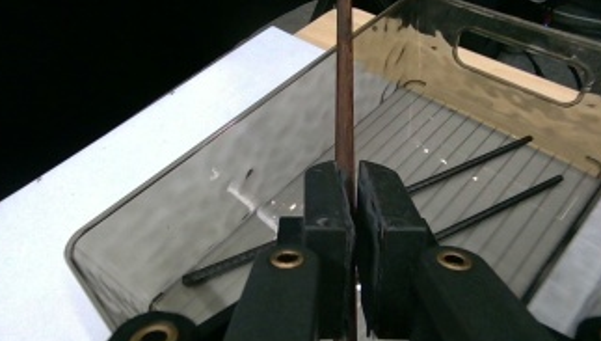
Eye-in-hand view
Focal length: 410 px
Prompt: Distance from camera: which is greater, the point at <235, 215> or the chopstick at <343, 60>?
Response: the point at <235, 215>

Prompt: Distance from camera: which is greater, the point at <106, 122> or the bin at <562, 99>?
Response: the point at <106, 122>

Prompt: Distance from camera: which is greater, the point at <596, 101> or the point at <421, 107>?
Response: the point at <421, 107>

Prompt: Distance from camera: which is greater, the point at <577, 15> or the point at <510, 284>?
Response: the point at <577, 15>

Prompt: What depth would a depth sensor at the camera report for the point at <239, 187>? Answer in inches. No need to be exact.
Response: ~10 in

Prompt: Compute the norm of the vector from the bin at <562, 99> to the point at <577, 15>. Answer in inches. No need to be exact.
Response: ~51 in

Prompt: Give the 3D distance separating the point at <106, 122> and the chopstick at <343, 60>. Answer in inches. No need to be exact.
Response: ~20 in

